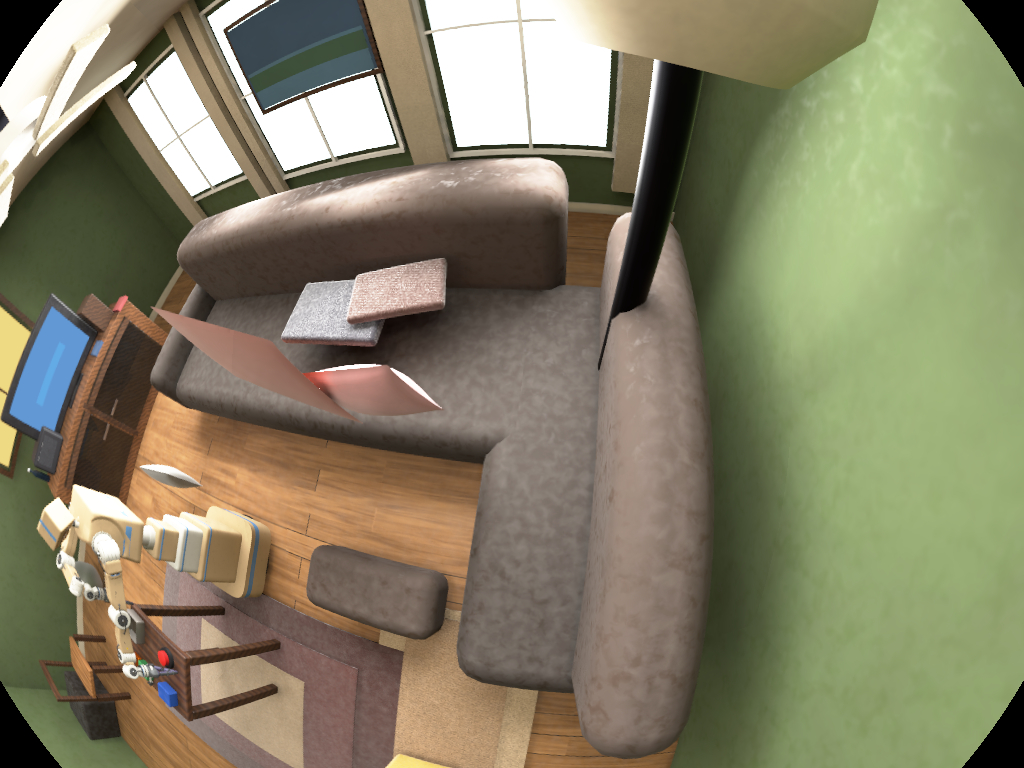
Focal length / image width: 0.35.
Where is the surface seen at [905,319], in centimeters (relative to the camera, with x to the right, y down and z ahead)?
(95.2, -15.6, 46.9)

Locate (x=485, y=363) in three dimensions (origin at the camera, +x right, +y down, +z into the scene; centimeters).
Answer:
(-12.2, -9.4, 163.6)

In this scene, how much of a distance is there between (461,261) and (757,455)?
1.617 metres

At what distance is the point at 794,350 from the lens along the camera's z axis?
1.008 m

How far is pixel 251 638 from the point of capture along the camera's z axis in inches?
55.37

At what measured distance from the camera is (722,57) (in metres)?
0.273

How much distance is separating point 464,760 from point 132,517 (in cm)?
199.5

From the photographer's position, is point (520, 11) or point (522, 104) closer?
point (520, 11)

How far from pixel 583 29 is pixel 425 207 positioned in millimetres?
1192

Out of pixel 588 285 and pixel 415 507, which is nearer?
pixel 415 507

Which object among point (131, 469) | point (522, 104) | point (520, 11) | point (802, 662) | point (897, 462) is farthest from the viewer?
point (131, 469)

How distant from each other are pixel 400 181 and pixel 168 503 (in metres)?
3.072

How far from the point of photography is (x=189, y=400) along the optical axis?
1820 mm

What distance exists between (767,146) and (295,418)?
2623mm

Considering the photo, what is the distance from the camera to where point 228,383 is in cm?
176.6

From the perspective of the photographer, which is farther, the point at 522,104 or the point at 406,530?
the point at 522,104

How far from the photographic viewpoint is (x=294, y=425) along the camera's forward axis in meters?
1.670

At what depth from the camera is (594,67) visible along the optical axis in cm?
153.1

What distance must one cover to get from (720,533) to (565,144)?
2.622 metres

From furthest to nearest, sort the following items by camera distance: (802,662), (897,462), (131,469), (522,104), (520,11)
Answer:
(131,469) → (522,104) → (520,11) → (802,662) → (897,462)

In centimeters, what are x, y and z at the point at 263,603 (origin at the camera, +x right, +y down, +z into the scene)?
(-153.4, 135.5, 152.7)

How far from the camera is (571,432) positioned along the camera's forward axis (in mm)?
1455

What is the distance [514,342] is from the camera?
1.671m
